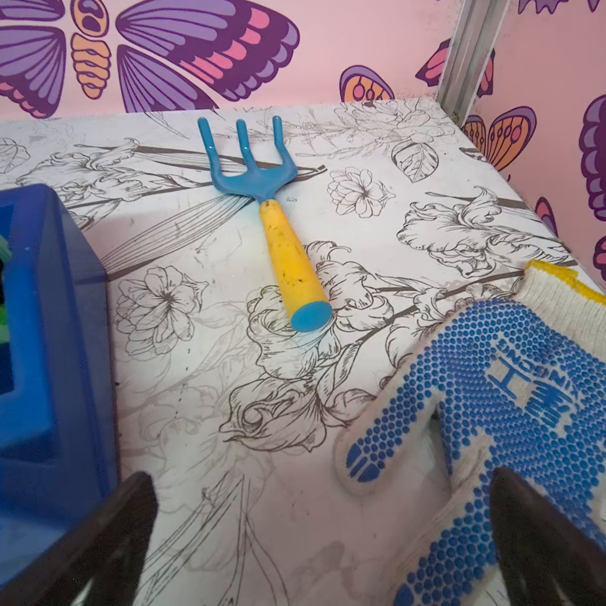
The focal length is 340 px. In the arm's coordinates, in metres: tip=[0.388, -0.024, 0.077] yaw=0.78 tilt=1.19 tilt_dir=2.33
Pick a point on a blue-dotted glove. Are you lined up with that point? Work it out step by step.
Blue-dotted glove: at (528, 373)
Spot straight below the gripper: (316, 537)
Error right in the image ≈ 0.118 m
Error up in the image ≈ 0.072 m
Image right, in the arm's axes = (cos(yaw), sin(yaw)) = (cos(0.78), sin(0.78)) = (0.711, 0.703)
Image up, in the arm's axes = (-sin(yaw), cos(yaw)) = (-0.703, 0.711)
Move = error right × image right + error up × image up = 0.118 × (0.711, 0.703) + 0.072 × (-0.703, 0.711) = (0.033, 0.134) m
Target = tip + move = (0.388, -0.024) + (0.033, 0.134) = (0.421, 0.110) m
Distance to move = √(0.033² + 0.134²) = 0.138 m
Lined up (within 0.02 m)? 0.138 ≥ 0.02, so no
